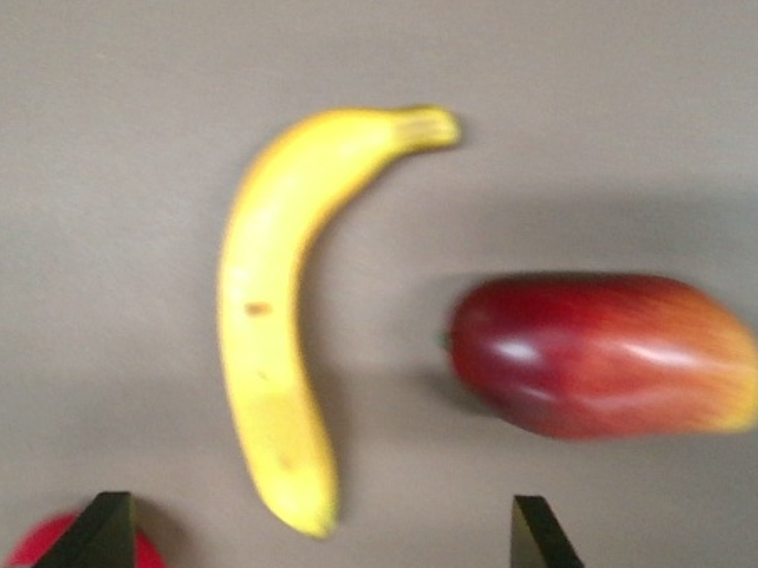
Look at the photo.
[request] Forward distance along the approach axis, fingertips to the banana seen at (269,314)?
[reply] That'd be 10.3cm.
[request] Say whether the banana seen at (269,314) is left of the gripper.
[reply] yep
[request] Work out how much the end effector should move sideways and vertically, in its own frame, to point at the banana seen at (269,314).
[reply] You'd move 2.8cm left and 4.2cm up.
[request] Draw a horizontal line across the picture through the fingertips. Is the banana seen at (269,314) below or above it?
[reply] The banana seen at (269,314) appears above the fingertips in the picture.
